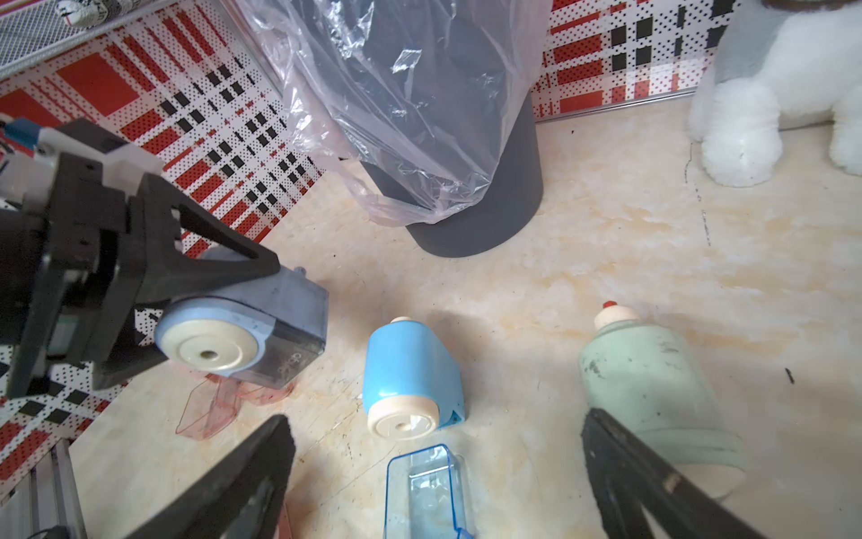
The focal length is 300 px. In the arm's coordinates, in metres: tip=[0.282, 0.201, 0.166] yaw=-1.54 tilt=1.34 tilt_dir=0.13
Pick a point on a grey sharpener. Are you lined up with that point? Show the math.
Grey sharpener: at (283, 304)
Going straight down, the gripper lands at: (535, 537)
Error right in the image ≈ -0.112 m
Error up in the image ≈ 0.095 m
Image right, in the arm's axes = (cos(yaw), sin(yaw)) = (cos(-1.54), sin(-1.54)) = (0.031, -1.000)
Image up, in the arm's axes = (-sin(yaw), cos(yaw)) = (1.000, 0.031)
Move = error right × image right + error up × image up = -0.112 × (0.031, -1.000) + 0.095 × (1.000, 0.031) = (0.092, 0.115) m
Goal = tip + move = (0.282, 0.201) + (0.092, 0.115) = (0.374, 0.316) m
Distance to move = √(0.092² + 0.115²) = 0.147 m
Lined up (within 0.02 m)? 0.147 ≥ 0.02, so no
